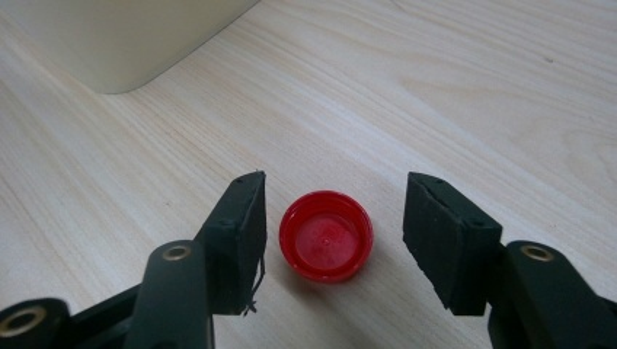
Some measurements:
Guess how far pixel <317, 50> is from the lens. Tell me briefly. Pixel <317, 50> sits 17.2 cm from the camera.
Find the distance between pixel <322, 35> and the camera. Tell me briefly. Along the camera's viewing axis, pixel <322, 35> is 17.8 cm out.
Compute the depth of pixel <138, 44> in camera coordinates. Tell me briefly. Pixel <138, 44> sits 15.3 cm from the camera.
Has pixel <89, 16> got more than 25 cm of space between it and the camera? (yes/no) no
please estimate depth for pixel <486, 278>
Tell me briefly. From the viewpoint of this photo, pixel <486, 278> is 6.9 cm away.
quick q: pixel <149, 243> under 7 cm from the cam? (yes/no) no
